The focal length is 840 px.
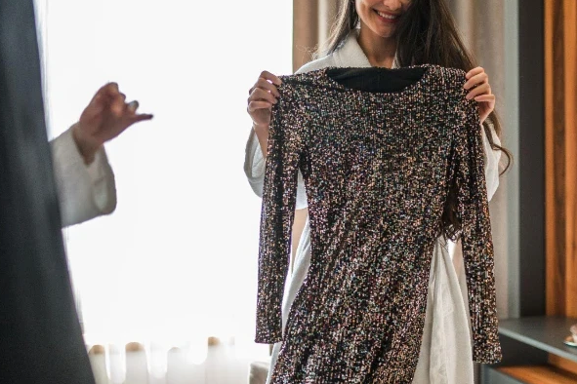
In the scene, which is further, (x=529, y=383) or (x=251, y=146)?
(x=529, y=383)

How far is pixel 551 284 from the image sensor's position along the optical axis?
3.70m

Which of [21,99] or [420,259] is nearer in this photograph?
[21,99]

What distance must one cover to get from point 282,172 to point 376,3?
1.81ft

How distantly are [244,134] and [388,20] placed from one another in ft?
5.06

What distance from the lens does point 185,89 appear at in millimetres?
3649

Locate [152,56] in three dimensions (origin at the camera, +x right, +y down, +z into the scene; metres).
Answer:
(-0.57, -0.58, 3.60)

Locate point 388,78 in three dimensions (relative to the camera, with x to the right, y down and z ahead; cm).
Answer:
(25, -29, 210)

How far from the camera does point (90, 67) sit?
11.5 ft

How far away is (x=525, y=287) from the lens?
3.69 meters

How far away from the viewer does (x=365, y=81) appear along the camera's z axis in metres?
2.10

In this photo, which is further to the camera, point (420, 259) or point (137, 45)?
point (137, 45)

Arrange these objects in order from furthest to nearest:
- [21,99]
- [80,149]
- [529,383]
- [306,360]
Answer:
[529,383]
[306,360]
[80,149]
[21,99]

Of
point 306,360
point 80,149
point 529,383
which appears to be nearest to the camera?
point 80,149

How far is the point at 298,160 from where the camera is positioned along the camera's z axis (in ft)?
6.74

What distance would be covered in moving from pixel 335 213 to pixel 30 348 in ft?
5.28

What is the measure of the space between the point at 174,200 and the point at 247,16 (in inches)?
34.4

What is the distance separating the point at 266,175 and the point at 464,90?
536 mm

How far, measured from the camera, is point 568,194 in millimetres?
3608

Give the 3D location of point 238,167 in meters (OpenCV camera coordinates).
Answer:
(-0.22, -0.11, 3.72)

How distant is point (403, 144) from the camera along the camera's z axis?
2061mm

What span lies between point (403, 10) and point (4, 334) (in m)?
1.95

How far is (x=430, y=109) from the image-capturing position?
208 centimetres
